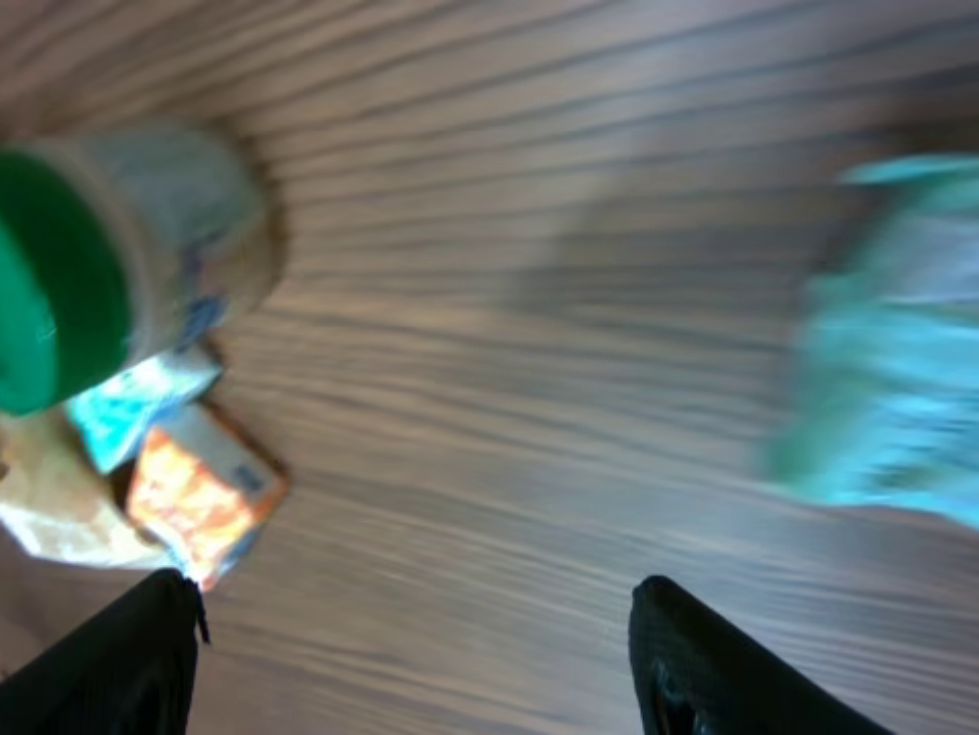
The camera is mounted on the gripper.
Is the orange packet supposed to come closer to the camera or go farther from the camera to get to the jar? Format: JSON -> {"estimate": "closer"}
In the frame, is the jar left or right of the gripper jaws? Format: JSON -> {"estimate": "left"}
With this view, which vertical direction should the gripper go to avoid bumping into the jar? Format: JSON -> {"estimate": "down"}
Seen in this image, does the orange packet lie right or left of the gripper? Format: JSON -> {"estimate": "left"}
